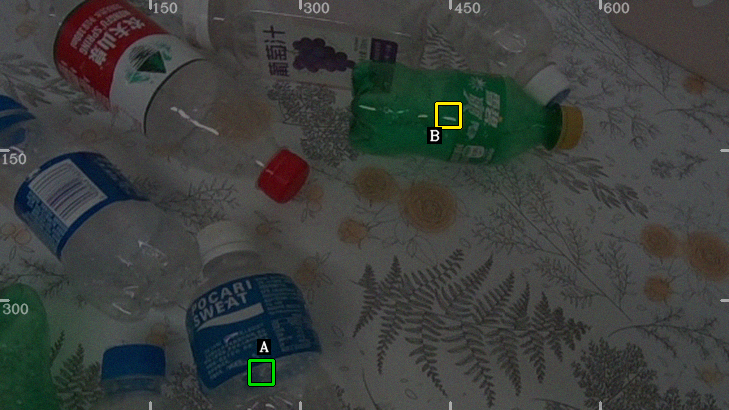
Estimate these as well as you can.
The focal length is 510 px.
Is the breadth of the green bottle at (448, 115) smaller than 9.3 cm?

Yes

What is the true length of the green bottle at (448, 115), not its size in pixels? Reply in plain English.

It comes to about 14.4 cm.

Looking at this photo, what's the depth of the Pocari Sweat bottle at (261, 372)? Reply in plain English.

25.0 cm or so.

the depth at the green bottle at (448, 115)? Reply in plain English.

32.3 cm, roughly.

